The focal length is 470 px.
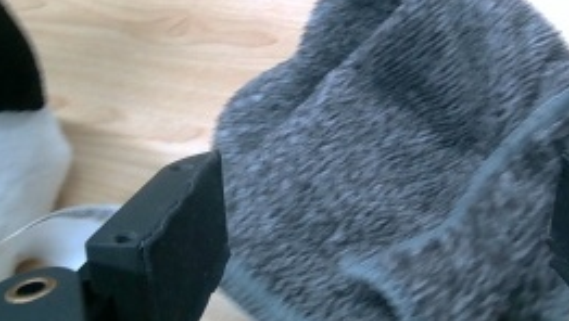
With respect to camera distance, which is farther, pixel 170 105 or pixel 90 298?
pixel 170 105

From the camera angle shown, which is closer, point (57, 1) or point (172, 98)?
point (172, 98)

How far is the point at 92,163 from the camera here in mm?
231

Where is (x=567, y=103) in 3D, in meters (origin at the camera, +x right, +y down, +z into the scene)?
(0.081, -0.016, 0.125)

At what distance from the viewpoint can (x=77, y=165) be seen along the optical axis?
0.765 ft

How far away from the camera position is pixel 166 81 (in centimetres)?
24.5

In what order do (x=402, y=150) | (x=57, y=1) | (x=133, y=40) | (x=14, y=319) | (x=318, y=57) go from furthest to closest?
(x=57, y=1) > (x=133, y=40) > (x=318, y=57) > (x=402, y=150) > (x=14, y=319)

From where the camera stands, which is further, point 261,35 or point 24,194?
point 261,35

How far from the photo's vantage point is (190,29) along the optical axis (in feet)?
0.853

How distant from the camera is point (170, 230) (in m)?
0.073

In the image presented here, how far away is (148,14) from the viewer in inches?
10.88

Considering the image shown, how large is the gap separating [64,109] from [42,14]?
0.087 meters

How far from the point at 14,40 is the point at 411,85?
14.2 centimetres

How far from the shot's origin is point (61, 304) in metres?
0.064

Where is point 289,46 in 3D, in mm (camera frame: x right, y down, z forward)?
(3, -56, 232)

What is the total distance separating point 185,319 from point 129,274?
0.052 ft

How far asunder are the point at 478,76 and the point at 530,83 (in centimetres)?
1.8

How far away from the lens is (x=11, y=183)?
0.182 metres

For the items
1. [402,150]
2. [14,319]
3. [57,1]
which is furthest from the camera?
[57,1]

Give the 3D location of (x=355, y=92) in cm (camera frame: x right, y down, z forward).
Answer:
(2.6, -2.5, 17.3)

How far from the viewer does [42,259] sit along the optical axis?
0.680ft

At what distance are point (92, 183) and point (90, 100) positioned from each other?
0.051m

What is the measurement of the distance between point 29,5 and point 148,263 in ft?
1.001
